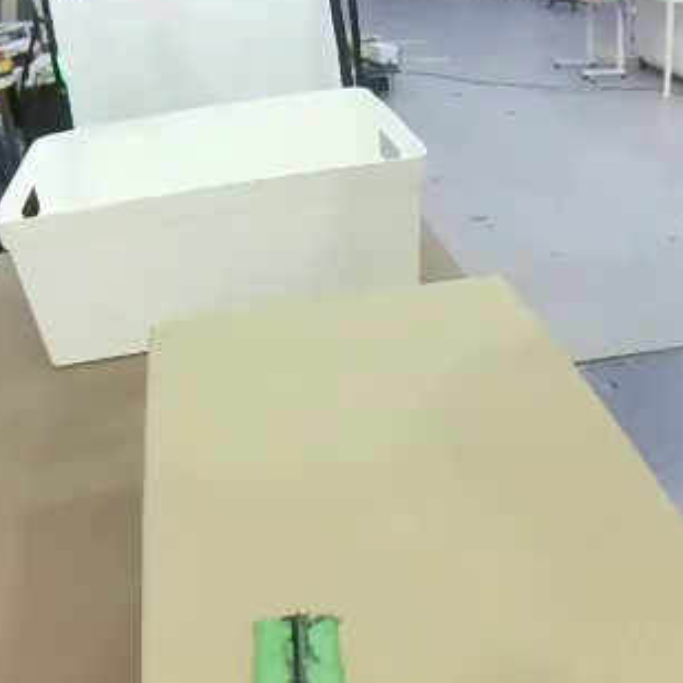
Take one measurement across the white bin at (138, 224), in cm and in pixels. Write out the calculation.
True size ~ 33.1 cm
Edge pixels: (14, 259), (422, 181)
Size in pixels = sqrt((422 - 14)**2 + (259 - 181)**2) = 415 px
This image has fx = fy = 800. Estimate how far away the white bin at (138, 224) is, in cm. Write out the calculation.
Depth = focal length * true size / size in pixels = 800 * 33.1 / 415 = 63.8 cm
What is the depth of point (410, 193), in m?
0.623
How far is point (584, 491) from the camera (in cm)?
31.7
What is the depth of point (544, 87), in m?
4.847
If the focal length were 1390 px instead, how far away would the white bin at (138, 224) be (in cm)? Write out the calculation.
Depth = focal length * true size / size in pixels = 1390 * 33.1 / 415 = 110.9 cm
